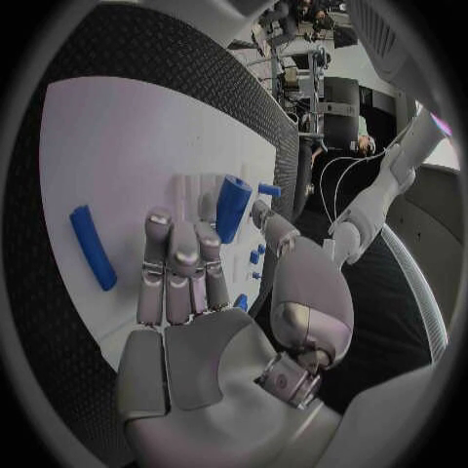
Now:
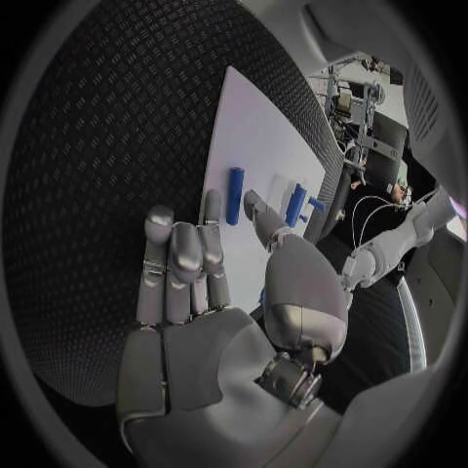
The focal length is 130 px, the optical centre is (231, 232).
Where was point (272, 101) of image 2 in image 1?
[139, 79]
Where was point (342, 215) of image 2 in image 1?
[311, 189]
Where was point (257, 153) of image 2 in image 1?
[125, 165]
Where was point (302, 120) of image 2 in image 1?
[215, 87]
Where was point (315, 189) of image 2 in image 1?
[267, 173]
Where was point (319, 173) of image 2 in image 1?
[267, 151]
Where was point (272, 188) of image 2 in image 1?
[179, 201]
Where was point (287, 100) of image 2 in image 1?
[172, 68]
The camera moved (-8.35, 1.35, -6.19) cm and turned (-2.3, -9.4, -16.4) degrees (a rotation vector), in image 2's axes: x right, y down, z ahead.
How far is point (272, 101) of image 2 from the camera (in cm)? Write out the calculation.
Same point in image 1: (139, 79)
Lens distortion: too large to triangulate
Estimated depth ≈ 12.5 cm
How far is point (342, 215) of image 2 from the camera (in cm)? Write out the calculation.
Same point in image 1: (311, 189)
Lens distortion: too large to triangulate
Estimated depth ≈ 136.3 cm
